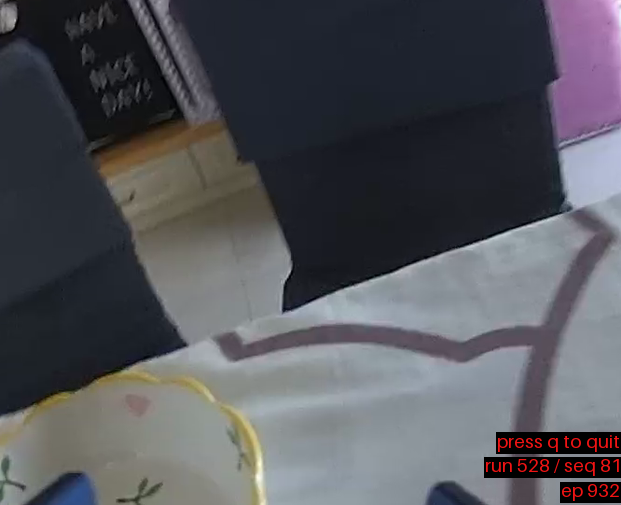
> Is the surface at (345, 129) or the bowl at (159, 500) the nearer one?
the bowl at (159, 500)
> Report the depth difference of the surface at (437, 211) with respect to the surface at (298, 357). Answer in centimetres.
around 54.1 cm
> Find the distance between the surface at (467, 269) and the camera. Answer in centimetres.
around 34.2 cm
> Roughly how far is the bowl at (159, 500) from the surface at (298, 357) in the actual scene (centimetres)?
around 9.6 cm
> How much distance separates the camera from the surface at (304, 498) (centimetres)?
around 26.8 cm
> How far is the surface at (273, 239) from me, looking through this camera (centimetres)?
around 173.4 cm
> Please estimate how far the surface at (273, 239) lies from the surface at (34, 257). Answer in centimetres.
around 102.7 cm
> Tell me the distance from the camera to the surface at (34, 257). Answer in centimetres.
around 73.0 cm
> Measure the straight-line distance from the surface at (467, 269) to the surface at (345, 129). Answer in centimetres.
around 47.8 cm
